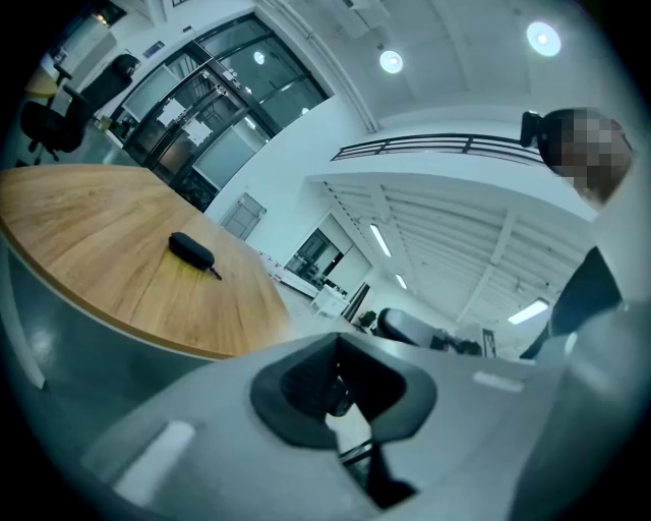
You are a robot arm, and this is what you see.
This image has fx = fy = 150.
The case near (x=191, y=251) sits 35.4 cm from the camera.
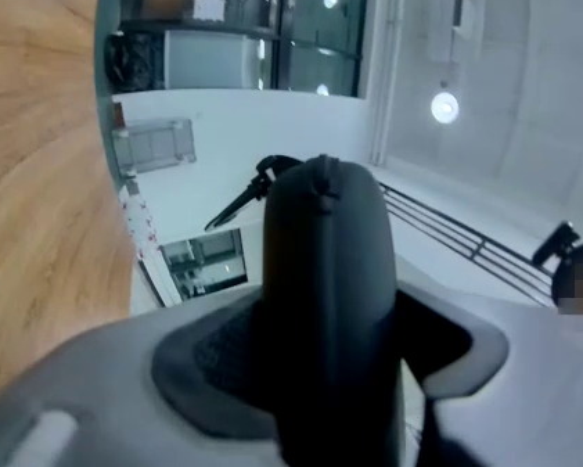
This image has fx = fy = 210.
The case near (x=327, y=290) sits 10.5 cm from the camera.
